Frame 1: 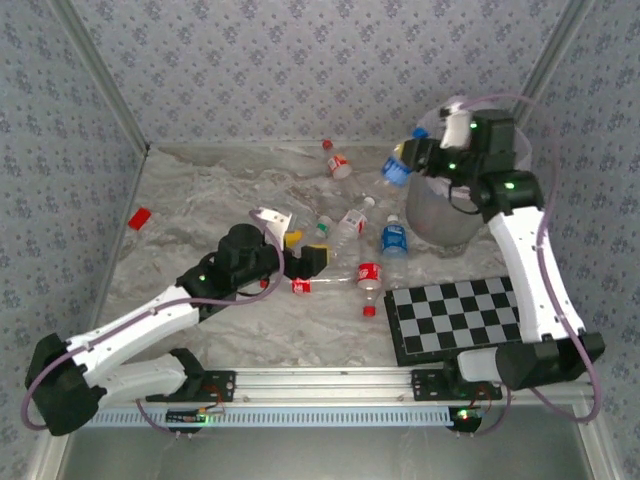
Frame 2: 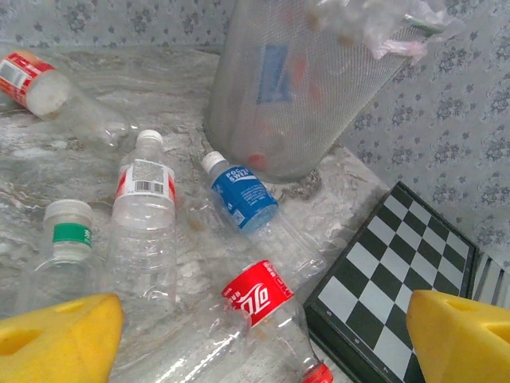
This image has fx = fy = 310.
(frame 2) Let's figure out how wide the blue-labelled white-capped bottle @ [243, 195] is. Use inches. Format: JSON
{"estimate_in": 2.0}

